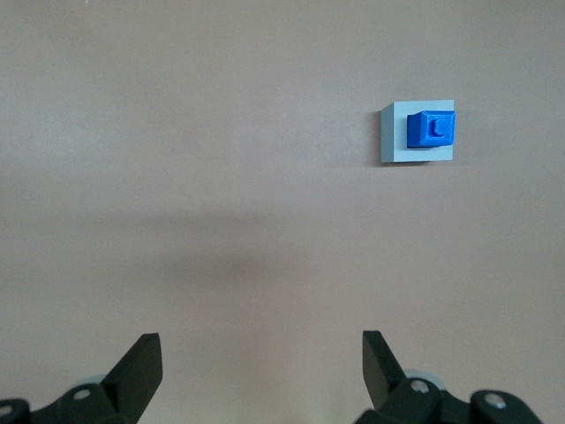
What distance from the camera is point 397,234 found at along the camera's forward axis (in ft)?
2.03

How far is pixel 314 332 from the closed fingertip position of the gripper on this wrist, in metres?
0.53

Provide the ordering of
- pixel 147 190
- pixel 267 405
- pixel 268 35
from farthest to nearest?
pixel 267 405
pixel 147 190
pixel 268 35

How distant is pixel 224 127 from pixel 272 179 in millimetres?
124

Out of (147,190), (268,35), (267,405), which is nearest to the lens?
(268,35)

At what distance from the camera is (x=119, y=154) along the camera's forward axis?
0.61 metres

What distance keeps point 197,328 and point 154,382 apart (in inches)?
21.67

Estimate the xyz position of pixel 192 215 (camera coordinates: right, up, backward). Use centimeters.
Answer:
(-17.0, -0.6, -62.0)

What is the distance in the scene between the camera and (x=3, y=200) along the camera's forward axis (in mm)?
622

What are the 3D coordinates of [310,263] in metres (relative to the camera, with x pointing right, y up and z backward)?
(0.044, -0.094, -0.628)

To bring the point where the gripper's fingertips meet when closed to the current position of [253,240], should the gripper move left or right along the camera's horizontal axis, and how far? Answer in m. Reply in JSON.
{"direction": "left", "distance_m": 0.050}

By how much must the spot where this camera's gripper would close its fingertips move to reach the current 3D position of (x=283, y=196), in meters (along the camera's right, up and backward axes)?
(0.005, 0.082, -0.458)

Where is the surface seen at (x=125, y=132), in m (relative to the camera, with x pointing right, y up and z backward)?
(-0.286, 0.143, -0.602)

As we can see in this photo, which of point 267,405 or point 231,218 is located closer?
point 231,218

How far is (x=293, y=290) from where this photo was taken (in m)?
0.64

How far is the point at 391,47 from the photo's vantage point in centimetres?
57.5

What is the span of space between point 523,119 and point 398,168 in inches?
9.09

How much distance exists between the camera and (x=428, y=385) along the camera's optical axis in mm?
94

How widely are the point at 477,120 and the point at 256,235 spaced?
0.44 m

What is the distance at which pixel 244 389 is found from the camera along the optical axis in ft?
2.18

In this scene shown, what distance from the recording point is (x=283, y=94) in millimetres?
589

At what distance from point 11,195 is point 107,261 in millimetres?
211

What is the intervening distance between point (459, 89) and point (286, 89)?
0.30 metres

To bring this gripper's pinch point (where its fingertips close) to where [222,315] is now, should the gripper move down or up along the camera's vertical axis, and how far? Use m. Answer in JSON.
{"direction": "down", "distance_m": 0.143}

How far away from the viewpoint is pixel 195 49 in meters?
0.58

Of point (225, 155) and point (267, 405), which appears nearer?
point (225, 155)
